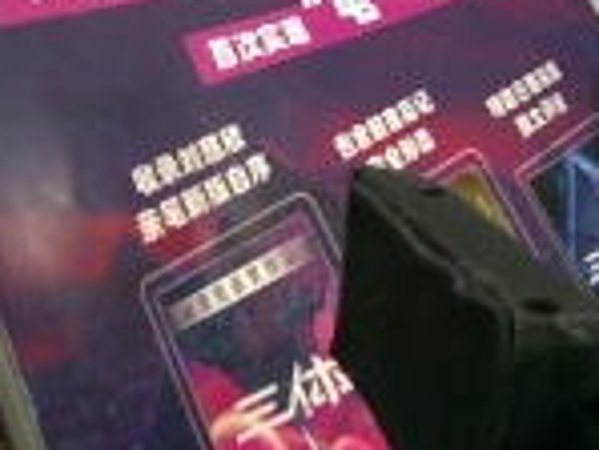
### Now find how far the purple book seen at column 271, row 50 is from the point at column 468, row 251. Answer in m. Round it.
0.08 meters

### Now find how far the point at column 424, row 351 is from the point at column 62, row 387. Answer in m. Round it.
0.05 meters

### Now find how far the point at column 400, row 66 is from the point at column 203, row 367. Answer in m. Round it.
0.08 meters

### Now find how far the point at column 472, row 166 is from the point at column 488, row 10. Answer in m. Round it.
0.05 meters

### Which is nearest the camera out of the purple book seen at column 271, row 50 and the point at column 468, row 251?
The point at column 468, row 251

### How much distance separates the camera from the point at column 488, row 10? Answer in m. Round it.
0.21 meters

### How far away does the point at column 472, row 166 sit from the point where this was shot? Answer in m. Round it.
0.18 meters

